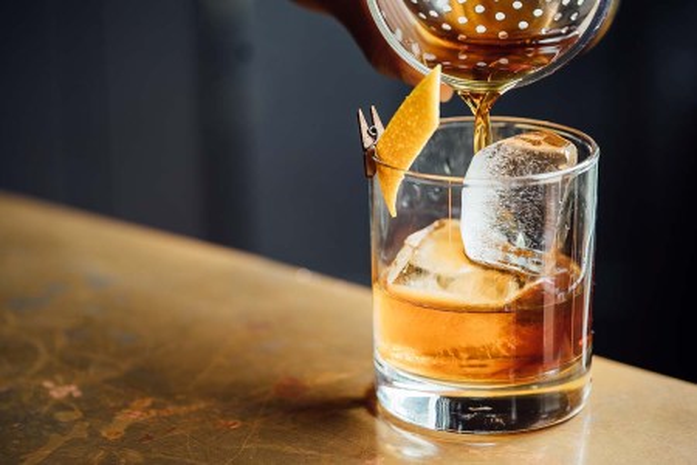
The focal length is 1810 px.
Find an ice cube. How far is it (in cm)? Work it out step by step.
Pixel: (513, 203)
Endpoints: (496, 265), (538, 132)
Apparent span = √((538 - 496)² + (265 - 132)²) = 139 px
True span ≈ 5.0 cm
Depth = focal length × true span / apparent span = 1810 × 5.0 / 139 = 65.1 cm
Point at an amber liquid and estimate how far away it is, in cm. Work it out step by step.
Pixel: (480, 318)
Endpoints: (375, 309), (589, 329)
Apparent span = √((589 - 375)² + (329 - 309)²) = 215 px
True span ≈ 7.7 cm
Depth = focal length × true span / apparent span = 1810 × 7.7 / 215 = 64.8 cm
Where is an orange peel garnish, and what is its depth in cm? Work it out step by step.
Pixel: (408, 135)
Endpoints: (384, 202), (437, 65)
Apparent span = √((437 - 384)² + (202 - 65)²) = 147 px
True span ≈ 5.3 cm
Depth = focal length × true span / apparent span = 1810 × 5.3 / 147 = 65.3 cm
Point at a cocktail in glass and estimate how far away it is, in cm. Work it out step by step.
Pixel: (482, 301)
Endpoints: (473, 431), (497, 118)
Apparent span = √((497 - 473)² + (431 - 118)²) = 314 px
True span ≈ 11.3 cm
Depth = focal length × true span / apparent span = 1810 × 11.3 / 314 = 65.1 cm
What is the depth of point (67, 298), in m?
0.815
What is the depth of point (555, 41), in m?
0.647
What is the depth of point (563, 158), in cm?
64.8
